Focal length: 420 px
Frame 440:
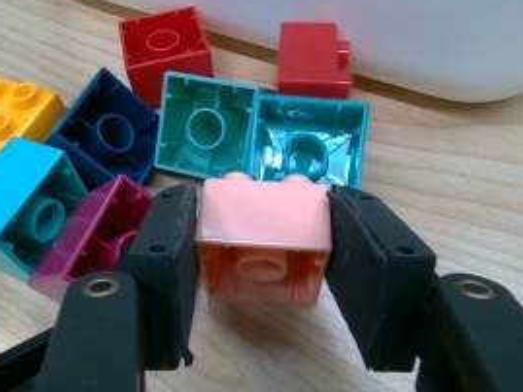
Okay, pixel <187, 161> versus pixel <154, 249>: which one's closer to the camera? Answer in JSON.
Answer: {"answer": "pixel <154, 249>"}
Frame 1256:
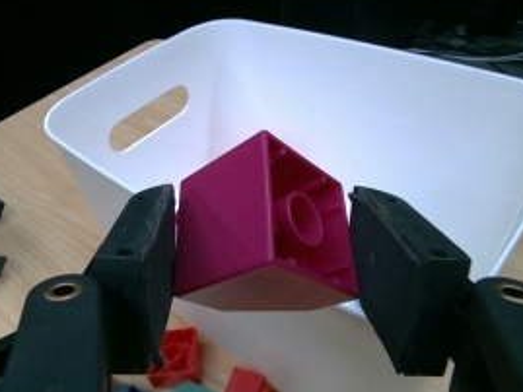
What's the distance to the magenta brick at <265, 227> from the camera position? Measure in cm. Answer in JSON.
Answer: {"answer_cm": 8.6}
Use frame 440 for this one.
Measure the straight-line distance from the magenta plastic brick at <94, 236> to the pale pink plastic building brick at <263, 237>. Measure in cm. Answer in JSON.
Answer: {"answer_cm": 4.9}
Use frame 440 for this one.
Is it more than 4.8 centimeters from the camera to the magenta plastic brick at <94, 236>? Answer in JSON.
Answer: {"answer": true}
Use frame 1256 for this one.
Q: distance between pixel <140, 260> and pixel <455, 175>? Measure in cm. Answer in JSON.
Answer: {"answer_cm": 26.6}
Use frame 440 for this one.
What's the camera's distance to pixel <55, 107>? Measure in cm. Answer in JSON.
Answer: {"answer_cm": 14.9}
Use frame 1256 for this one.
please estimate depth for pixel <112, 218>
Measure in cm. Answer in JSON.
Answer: {"answer_cm": 25.7}
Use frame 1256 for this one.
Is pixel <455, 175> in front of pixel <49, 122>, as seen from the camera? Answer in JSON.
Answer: {"answer": false}
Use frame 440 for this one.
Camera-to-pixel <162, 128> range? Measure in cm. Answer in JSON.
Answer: {"answer_cm": 13.7}
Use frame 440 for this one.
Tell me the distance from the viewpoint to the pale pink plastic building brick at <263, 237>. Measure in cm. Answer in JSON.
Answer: {"answer_cm": 9.0}
